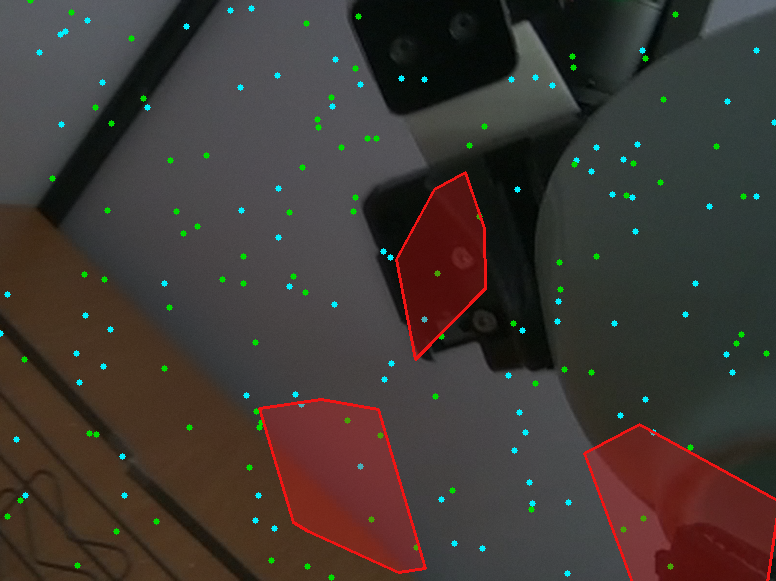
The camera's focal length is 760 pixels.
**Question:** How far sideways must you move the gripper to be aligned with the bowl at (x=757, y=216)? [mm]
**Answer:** 70mm to the right

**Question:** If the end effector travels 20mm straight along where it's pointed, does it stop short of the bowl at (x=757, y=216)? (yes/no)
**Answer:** Yes

